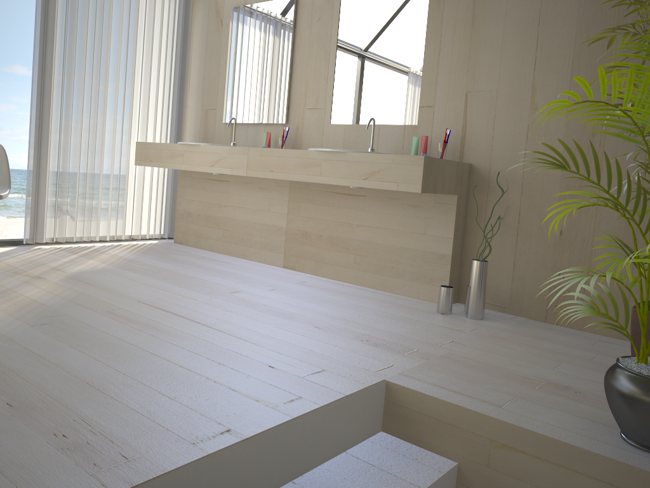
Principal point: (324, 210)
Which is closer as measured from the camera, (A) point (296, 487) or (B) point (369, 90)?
(A) point (296, 487)

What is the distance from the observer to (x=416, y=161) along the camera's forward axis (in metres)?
2.69

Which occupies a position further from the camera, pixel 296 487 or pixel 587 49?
pixel 587 49

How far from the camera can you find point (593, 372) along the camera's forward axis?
209 centimetres

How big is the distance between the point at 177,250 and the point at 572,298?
8.90 feet

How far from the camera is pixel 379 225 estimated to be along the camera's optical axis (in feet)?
10.8

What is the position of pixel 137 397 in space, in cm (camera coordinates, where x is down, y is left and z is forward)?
(51, 51, 153)

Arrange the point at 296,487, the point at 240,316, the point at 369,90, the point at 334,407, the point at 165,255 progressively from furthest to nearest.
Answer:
the point at 165,255 → the point at 369,90 → the point at 240,316 → the point at 334,407 → the point at 296,487

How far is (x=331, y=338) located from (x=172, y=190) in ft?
9.01

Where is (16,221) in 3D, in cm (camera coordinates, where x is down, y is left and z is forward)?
(26, 705, 1285)

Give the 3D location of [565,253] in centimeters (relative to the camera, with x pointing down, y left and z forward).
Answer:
(21, -119, 277)

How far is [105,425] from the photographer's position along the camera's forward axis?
53.4 inches

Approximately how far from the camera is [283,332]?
2263 millimetres

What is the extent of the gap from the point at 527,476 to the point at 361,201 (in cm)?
202

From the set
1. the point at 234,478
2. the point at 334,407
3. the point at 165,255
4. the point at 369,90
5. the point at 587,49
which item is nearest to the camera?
the point at 234,478

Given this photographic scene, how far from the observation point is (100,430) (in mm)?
1327

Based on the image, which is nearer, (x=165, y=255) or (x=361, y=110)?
(x=361, y=110)

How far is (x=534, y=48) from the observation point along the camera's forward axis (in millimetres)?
2870

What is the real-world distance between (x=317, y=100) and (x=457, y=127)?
104cm

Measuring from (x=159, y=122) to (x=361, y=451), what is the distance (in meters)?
3.36

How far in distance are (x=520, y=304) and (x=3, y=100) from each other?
12.9 metres

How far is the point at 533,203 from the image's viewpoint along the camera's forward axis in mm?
2870

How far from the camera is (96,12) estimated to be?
3890mm
